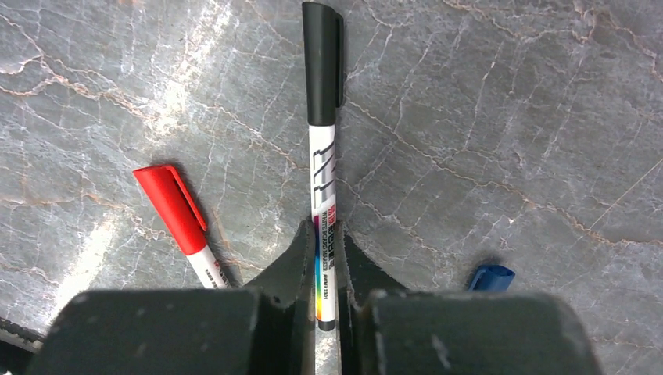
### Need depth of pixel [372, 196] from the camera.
14.8 cm

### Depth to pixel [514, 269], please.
16.2 cm

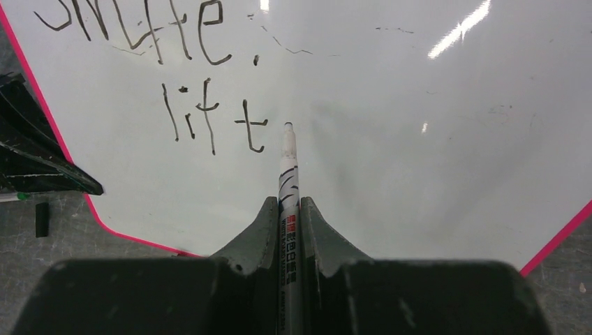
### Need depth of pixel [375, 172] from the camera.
21.5 cm

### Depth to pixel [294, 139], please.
16.9 cm

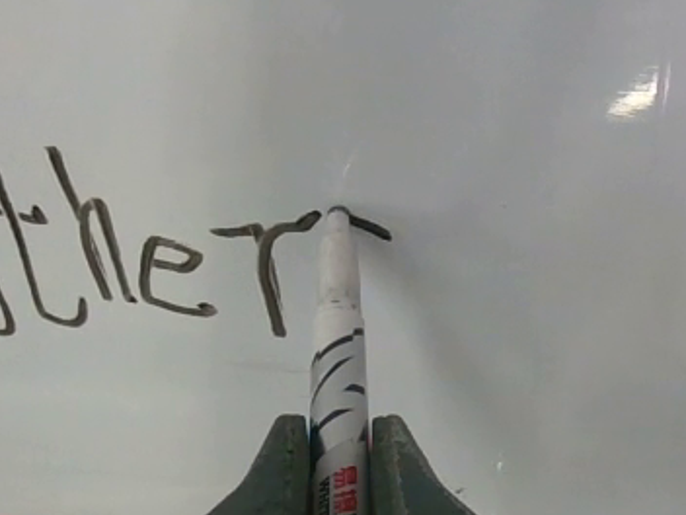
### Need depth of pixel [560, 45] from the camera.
14.9 cm

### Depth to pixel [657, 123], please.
15.5 cm

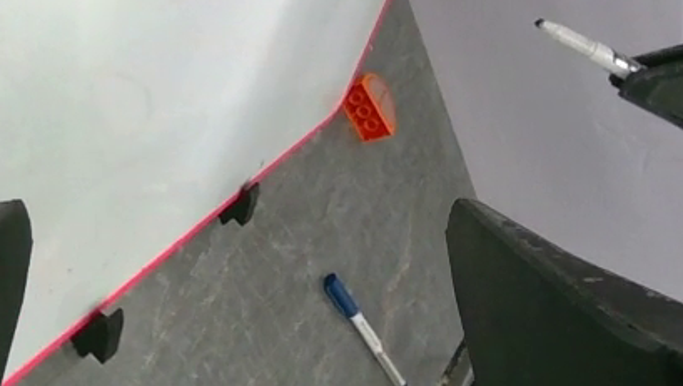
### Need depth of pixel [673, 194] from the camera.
89.5 cm

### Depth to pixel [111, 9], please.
23.0 cm

